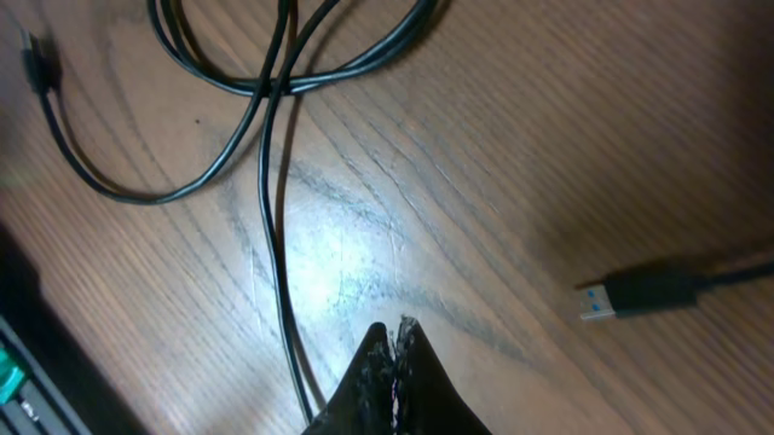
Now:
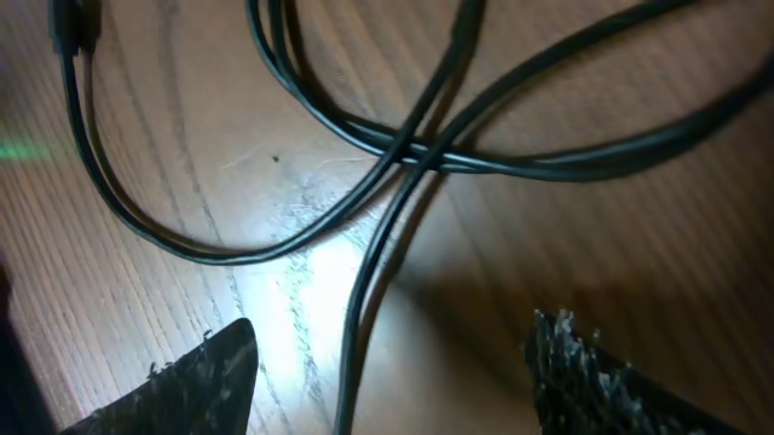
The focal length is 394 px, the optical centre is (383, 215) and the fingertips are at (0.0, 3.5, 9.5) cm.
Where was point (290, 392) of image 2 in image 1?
[244, 275]
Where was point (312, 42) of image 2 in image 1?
[201, 39]
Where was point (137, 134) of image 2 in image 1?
[104, 135]
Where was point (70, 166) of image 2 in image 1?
[62, 172]
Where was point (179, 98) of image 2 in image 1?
[126, 101]
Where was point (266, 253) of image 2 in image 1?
[200, 179]
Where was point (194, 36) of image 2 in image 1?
[126, 58]
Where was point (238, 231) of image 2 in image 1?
[185, 177]
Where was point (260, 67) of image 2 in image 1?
[172, 63]
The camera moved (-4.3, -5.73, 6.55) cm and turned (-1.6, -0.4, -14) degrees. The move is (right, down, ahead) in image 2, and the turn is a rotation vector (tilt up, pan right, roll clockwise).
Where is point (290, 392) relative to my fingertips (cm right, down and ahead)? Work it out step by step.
In image 1: (244, 275)
Lens distortion: small
With the camera's turn undone = (244, 275) rotated by (1.6, 0.4, 14) degrees = (238, 229)
Shift in y = 229 - 392 = -163 px
Pixels from centre = 229 - 215 = 14 px
Depth = (focal length · move down - pixels from centre · move ahead) / shift = (394 · (-5.73) - 14 · 6.55) / (-163) = (-2257.62 - 91.7) / (-163) = -2349.32 / (-163) = 14.4 cm
Right of the camera = (x - centre x) · depth / focal length = (290 - 383) · 14.4 / 394 = -3.4 cm
Down from the camera = (y - centre y) · depth / focal length = (392 - 215) · 14.4 / 394 = 6.5 cm
From the fingertips = (right, down, depth) - fingertips = (-3.4, 6.5, 14.4) - (0.0, 3.5, 9.5) = (-3.4, 3.0, 4.9) cm
Between the fingers? no
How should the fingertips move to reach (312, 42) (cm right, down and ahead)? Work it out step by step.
In image 1: (201, 39)
Lens distortion: small
With the camera's turn undone = (201, 39) rotated by (1.6, 0.4, 14) degrees = (252, -13)
Shift in x = 252 - 312 = -60 px
Pixels from centre = 252 - 383 = -131 px
Depth = (focal length · move right - pixels from centre · move ahead) / shift = (394 · (-4.3) - (-131) · 6.55) / (-60) = (-1694.2 - (-858.05)) / (-60) = -836.15 / (-60) = 13.9 cm
Right of the camera = (x - centre x) · depth / focal length = (312 - 383) · 13.9 / 394 = -2.5 cm
Down from the camera = (y - centre y) · depth / focal length = (42 - 215) · 13.9 / 394 = -6.1 cm
From the fingertips = (right, down, depth) - fingertips = (-2.5, -6.1, 13.9) - (0.0, 3.5, 9.5) = (-2.5, -9.6, 4.4) cm
Between the fingers? no
